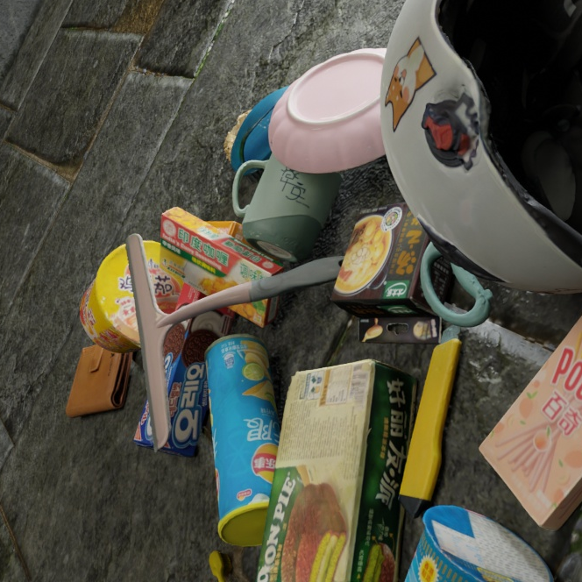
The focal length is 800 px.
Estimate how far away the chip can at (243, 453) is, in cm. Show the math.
Edge pixels: (236, 334), (252, 547)
Physical size across the line of sight ≈ 21.4 cm
Size in pixels = √((252 − 236)² + (547 − 334)²) = 214 px
Distance = focal length × physical size ÷ size in pixels = 800 × 21.4 ÷ 214 = 80.0 cm
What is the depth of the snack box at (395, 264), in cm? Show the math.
Edge pixels: (401, 202), (400, 344)
Physical size across the line of sight ≈ 13.4 cm
Size in pixels = √((401 − 400)² + (344 − 202)²) = 142 px
Distance = focal length × physical size ÷ size in pixels = 800 × 13.4 ÷ 142 = 75.5 cm
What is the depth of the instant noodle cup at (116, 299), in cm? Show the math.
Edge pixels: (161, 247), (85, 331)
Physical size across the line of sight ≈ 14.7 cm
Size in pixels = √((161 − 85)² + (331 − 247)²) = 113 px
Distance = focal length × physical size ÷ size in pixels = 800 × 14.7 ÷ 113 = 104.1 cm
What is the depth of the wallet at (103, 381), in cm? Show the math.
Edge pixels: (96, 345), (79, 417)
Physical size across the line of sight ≈ 10.5 cm
Size in pixels = √((96 − 79)² + (417 − 345)²) = 74 px
Distance = focal length × physical size ÷ size in pixels = 800 × 10.5 ÷ 74 = 113.5 cm
